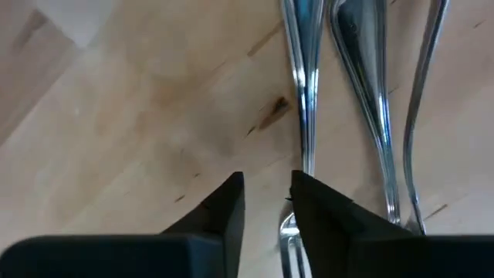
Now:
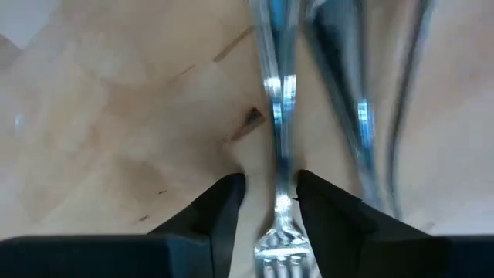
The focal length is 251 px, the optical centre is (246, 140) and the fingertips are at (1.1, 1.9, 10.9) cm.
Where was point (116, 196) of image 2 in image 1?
[158, 178]
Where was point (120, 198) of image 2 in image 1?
[160, 181]
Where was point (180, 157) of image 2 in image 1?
[213, 144]
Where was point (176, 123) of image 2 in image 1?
[211, 113]
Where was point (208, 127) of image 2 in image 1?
[240, 115]
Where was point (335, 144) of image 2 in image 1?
[355, 128]
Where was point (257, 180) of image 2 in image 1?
[283, 163]
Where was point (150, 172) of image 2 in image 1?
[186, 158]
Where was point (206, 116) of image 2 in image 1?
[239, 106]
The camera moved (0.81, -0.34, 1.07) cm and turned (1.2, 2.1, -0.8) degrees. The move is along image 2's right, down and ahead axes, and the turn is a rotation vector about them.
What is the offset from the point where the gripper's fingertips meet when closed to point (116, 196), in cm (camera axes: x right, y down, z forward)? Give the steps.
Match in image 1: (158, 178)
Lens distortion: small
Without the rotation = (158, 178) rotated by (-1.2, -2.1, 0.8) degrees = (147, 183)
Shift in x = 147 - 116 = 31 px
Pixels from centre = 147 - 246 = -99 px
Depth = (focal length × move right - pixels from centre × move ahead) / shift = (251 × 0.81 - (-99) × 1.07) / 31 = (203.31 - (-105.93)) / 31 = 309.24 / 31 = 10.0 cm
Right of the camera = (x - centre x) × depth / focal length = (116 - 246) × 10.0 / 251 = -5.2 cm
Down from the camera = (y - centre y) × depth / focal length = (196 - 140) × 10.0 / 251 = 2.2 cm
Offset = (right, down, depth) - fingertips = (-5.2, 2.2, 10.0) - (1.1, 1.9, 10.9) = (-6.3, 0.3, -0.9) cm
Between the fingers? no
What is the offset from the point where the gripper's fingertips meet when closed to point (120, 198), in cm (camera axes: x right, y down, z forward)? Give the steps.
Match in image 1: (160, 181)
Lens distortion: small
Without the rotation = (160, 181) rotated by (-1.2, -2.1, 0.8) degrees = (149, 186)
Shift in x = 149 - 120 = 29 px
Pixels from centre = 149 - 246 = -97 px
Depth = (focal length × move right - pixels from centre × move ahead) / shift = (251 × 0.81 - (-97) × 1.07) / 29 = (203.31 - (-103.79)) / 29 = 307.1 / 29 = 10.6 cm
Right of the camera = (x - centre x) × depth / focal length = (120 - 246) × 10.6 / 251 = -5.3 cm
Down from the camera = (y - centre y) × depth / focal length = (198 - 140) × 10.6 / 251 = 2.4 cm
Offset = (right, down, depth) - fingertips = (-5.3, 2.4, 10.6) - (1.1, 1.9, 10.9) = (-6.4, 0.5, -0.3) cm
Between the fingers? no
